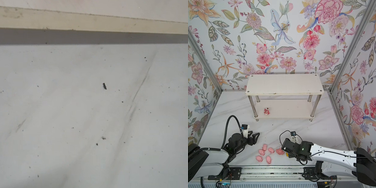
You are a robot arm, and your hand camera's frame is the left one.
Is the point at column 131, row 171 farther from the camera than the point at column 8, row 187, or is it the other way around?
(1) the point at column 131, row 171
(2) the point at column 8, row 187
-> (1)
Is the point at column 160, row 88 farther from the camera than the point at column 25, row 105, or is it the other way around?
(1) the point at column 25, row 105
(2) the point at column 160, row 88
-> (2)
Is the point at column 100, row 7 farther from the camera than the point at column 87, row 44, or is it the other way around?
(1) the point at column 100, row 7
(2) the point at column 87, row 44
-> (2)
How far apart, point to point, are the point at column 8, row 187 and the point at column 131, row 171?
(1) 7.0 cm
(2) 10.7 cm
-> (2)
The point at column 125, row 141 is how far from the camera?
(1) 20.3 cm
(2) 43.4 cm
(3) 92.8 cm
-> (1)
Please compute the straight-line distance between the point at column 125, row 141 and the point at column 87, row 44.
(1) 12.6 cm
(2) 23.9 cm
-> (1)
